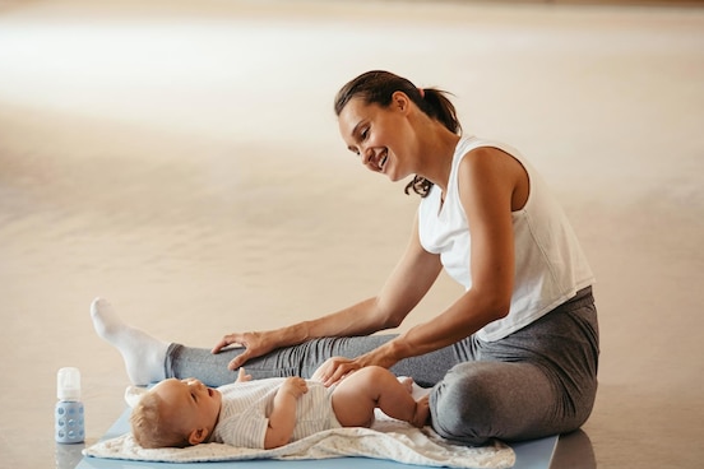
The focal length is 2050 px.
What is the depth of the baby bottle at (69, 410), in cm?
476.8
